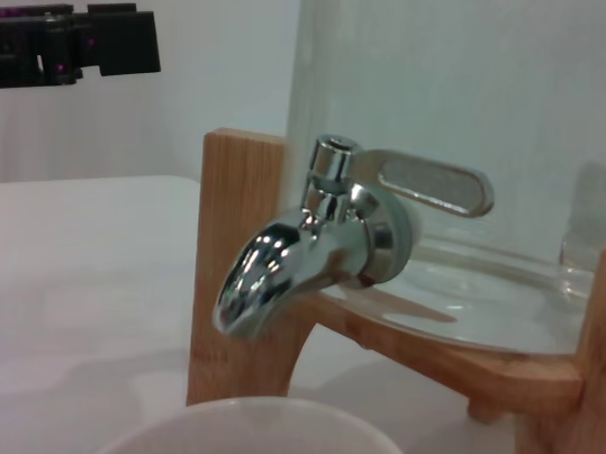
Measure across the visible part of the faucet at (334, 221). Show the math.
Actual size ≈ 7.0 cm
Opposite edges: (216, 304), (425, 159)
Size in pixels = √((425 − 216)² + (304 − 159)²) = 254 px
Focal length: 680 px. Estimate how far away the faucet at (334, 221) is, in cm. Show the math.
Depth = focal length × actual size ÷ size in pixels = 680 × 7.0 ÷ 254 = 18.7 cm
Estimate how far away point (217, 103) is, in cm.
67.0
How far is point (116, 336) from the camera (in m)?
0.395
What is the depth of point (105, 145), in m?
0.810
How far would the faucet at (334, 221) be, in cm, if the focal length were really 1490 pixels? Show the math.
Depth = focal length × actual size ÷ size in pixels = 1490 × 7.0 ÷ 254 = 41.1 cm
